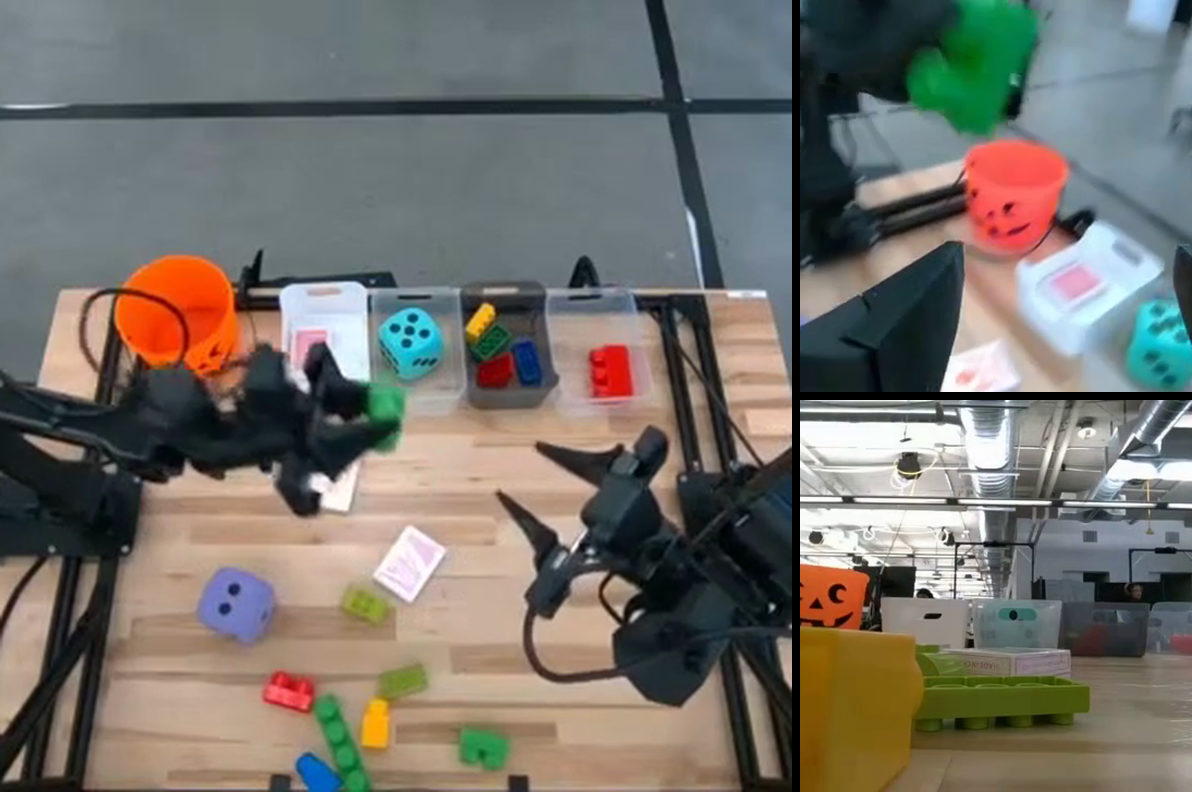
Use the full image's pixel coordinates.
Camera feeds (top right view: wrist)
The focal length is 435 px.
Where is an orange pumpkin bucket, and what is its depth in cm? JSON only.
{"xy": [1012, 196], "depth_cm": 69.0}
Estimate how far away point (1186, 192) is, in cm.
275.1
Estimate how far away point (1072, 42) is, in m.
5.208
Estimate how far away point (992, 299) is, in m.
0.663
